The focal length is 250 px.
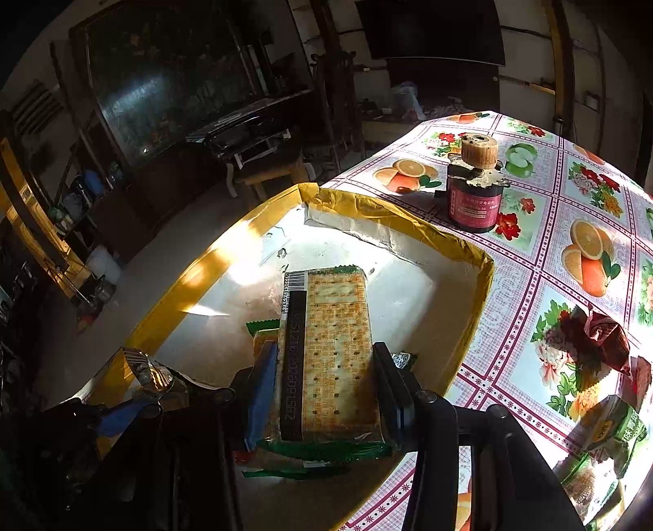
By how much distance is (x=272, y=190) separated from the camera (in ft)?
5.227

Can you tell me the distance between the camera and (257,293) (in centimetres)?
21.3

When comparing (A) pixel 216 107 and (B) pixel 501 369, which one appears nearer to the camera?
(B) pixel 501 369

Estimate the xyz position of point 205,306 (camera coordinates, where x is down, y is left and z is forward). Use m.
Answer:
(0.021, 0.102, 0.203)

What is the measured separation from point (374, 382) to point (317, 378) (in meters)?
0.025

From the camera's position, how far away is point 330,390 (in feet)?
0.333

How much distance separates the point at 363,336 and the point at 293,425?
0.052 metres

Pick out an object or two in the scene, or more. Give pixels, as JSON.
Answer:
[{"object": "cloth", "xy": [543, 253]}]

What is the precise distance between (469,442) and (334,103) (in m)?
1.479

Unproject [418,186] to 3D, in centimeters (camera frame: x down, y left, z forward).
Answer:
(-11.6, -11.7, 27.3)

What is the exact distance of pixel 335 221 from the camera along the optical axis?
22.8 cm

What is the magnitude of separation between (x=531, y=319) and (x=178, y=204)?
2920 millimetres

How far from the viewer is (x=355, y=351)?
0.111 metres

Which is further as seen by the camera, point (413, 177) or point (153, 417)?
point (413, 177)

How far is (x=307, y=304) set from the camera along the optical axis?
12.9cm

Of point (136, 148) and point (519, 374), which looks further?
point (136, 148)

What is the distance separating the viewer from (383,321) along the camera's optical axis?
0.569ft

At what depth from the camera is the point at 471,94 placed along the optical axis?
1.379 m
